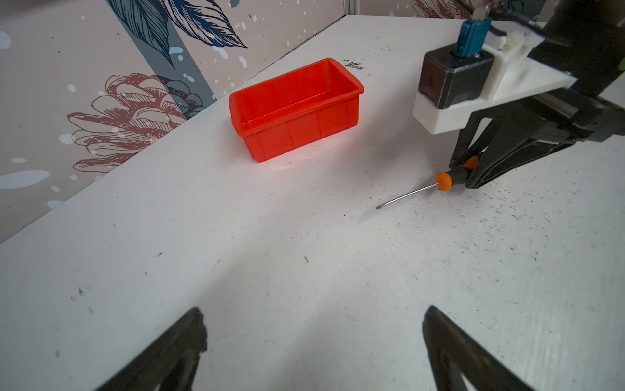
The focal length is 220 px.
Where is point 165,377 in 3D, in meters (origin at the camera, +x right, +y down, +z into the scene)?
(-0.048, 0.057, 0.072)

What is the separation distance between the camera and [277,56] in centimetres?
64.1

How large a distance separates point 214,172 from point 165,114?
24.8 centimetres

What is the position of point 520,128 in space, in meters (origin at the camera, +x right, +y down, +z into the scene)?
(0.162, -0.045, 0.168)

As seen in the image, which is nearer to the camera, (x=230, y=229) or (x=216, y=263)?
(x=216, y=263)

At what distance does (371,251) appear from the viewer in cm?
23.3

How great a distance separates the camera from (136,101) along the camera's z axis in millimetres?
446

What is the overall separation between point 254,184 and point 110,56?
14.30 inches

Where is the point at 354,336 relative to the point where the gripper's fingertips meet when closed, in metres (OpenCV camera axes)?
(0.039, 0.067, 0.097)

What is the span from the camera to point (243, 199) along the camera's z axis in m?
0.312

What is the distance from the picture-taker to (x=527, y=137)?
0.165 m

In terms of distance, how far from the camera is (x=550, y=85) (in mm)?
148

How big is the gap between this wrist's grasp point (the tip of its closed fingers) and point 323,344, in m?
0.123

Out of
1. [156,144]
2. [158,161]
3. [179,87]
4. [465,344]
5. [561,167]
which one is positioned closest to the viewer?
[465,344]

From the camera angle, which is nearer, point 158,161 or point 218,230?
point 218,230

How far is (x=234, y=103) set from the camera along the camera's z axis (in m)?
0.363

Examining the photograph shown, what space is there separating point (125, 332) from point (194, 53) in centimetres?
50.4

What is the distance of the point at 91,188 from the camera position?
1.296 ft

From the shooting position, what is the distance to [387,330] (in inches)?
7.45

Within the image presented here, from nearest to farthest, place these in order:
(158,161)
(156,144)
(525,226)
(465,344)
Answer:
(465,344) < (525,226) < (158,161) < (156,144)

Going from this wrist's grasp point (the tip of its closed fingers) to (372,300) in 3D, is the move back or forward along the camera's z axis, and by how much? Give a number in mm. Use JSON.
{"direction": "forward", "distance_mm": 111}

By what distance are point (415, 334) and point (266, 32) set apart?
68.9 cm

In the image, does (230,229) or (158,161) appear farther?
(158,161)

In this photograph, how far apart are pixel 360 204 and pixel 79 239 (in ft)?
1.351

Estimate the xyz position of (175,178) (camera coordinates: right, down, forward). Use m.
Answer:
(-0.229, -0.020, 0.369)

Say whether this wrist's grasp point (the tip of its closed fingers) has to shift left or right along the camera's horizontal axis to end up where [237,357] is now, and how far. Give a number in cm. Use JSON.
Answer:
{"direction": "left", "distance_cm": 6.5}

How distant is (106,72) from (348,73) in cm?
43.8
